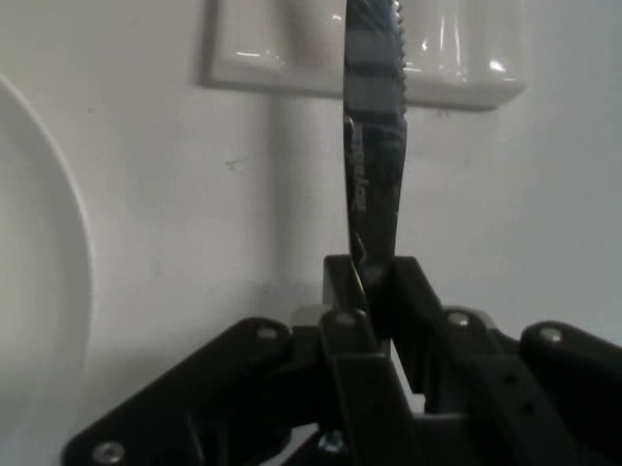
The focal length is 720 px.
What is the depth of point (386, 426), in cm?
9.8
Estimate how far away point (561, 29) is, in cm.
26.0
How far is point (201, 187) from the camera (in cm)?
24.1
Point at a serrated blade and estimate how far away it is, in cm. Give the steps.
Location: (374, 79)
Endpoints: (343, 90), (402, 88)
Size in pixels = sqrt((402 - 343)**2 + (90 - 88)**2) = 59 px
True size ~ 1.4 cm
Distance from the camera = focal length * true size / size in pixels = 720 * 1.4 / 59 = 17.1 cm
